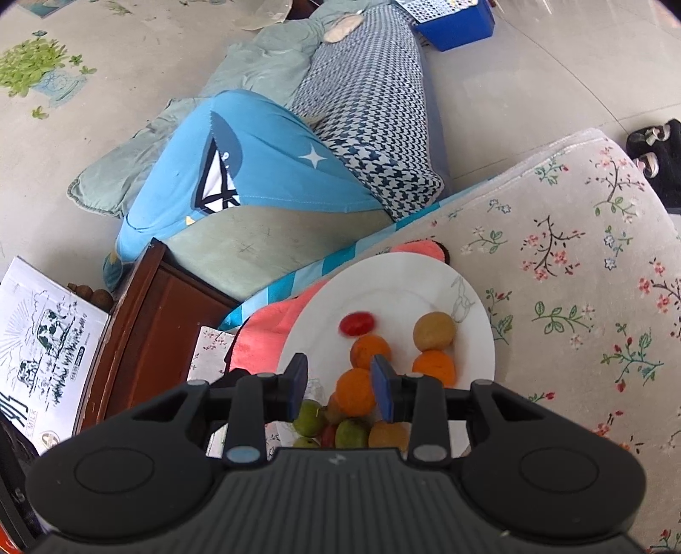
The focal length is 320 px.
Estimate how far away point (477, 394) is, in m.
0.078
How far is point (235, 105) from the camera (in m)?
0.265
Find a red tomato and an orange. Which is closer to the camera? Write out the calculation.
Red tomato: at (357, 323), depth ≈ 27.1 cm
Orange: at (355, 391), depth ≈ 20.9 cm
Depths: 20.9 < 27.1
Closer to the camera: orange
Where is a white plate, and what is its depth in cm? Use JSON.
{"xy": [476, 298], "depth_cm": 20.3}
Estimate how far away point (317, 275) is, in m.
0.399
